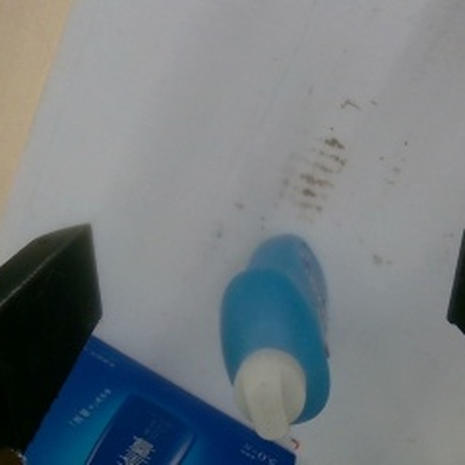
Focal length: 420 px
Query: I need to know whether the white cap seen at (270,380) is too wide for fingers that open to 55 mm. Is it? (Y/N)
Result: N.
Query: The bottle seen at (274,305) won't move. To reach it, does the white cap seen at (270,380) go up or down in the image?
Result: Up.
